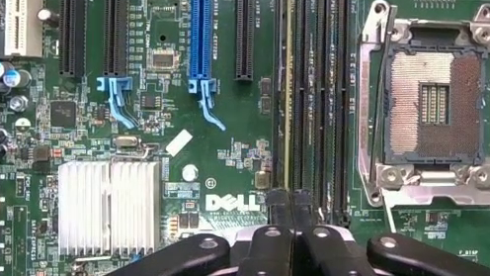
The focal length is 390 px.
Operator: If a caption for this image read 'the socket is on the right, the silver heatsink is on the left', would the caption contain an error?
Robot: no
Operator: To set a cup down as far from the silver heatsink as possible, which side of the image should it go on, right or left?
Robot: right
